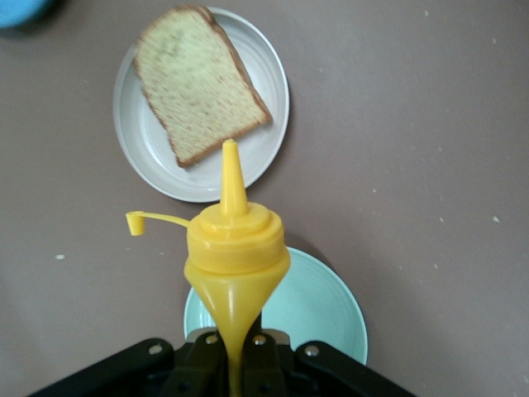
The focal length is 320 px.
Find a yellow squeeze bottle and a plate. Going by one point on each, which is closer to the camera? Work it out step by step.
Yellow squeeze bottle: pixel (237, 262), depth ≈ 11.2 cm
Plate: pixel (142, 136), depth ≈ 37.4 cm
Comparison: 11.2 < 37.4
Closer to the camera: yellow squeeze bottle
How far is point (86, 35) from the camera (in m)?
0.392
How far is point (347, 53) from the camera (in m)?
0.318
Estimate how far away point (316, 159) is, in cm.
33.4
